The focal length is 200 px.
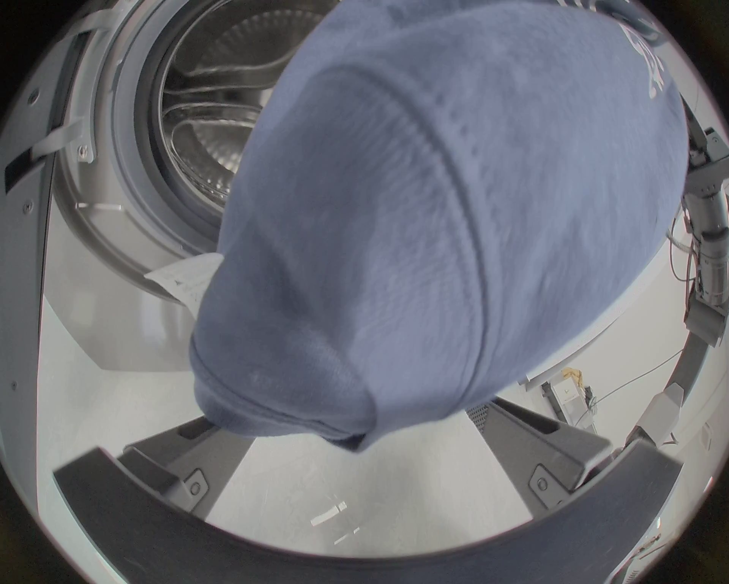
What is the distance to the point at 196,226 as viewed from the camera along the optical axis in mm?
144

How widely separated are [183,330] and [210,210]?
0.531ft

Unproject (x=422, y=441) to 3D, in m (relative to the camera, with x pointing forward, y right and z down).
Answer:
(0.517, 0.183, 0.470)

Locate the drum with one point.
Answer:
(205,115)

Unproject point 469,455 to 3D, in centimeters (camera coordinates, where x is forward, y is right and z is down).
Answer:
(56.6, 40.8, 63.2)

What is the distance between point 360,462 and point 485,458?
2.087 ft

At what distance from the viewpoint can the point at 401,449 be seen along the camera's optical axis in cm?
46.4

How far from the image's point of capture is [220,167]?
28.5cm

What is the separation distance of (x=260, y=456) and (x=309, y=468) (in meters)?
0.106

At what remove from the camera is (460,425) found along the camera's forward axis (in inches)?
25.62

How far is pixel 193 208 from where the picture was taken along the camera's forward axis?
158 millimetres

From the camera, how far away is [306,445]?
0.353 meters

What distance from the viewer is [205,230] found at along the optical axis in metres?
0.158

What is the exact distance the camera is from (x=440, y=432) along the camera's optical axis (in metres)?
0.576
